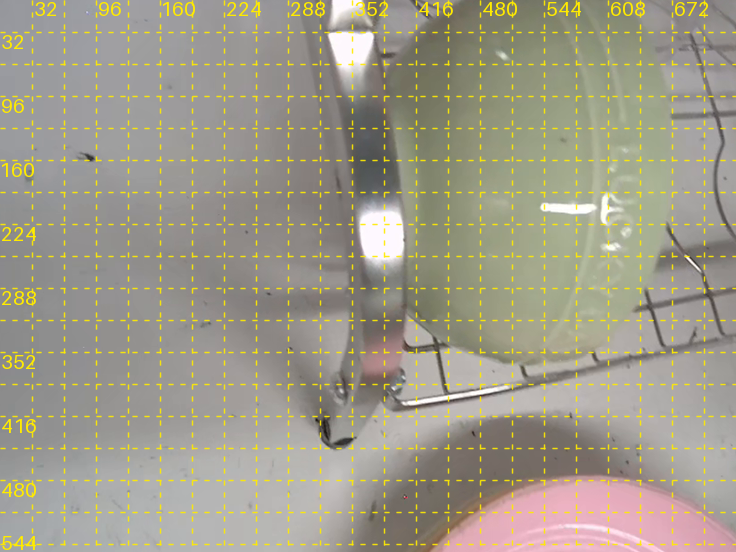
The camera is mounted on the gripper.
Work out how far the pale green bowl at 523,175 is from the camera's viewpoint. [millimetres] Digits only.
158
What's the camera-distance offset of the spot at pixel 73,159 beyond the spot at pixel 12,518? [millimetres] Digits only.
54
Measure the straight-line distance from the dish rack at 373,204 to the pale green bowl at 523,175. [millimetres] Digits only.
45
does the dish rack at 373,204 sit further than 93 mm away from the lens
Yes.
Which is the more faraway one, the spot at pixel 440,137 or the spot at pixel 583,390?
spot at pixel 583,390
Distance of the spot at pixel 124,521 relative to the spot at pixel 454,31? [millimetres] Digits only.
204
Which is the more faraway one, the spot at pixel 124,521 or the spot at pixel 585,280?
spot at pixel 124,521
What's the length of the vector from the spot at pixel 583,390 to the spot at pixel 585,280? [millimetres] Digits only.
149
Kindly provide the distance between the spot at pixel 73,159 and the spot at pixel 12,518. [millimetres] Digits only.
144
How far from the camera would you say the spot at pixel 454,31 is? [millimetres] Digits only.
174
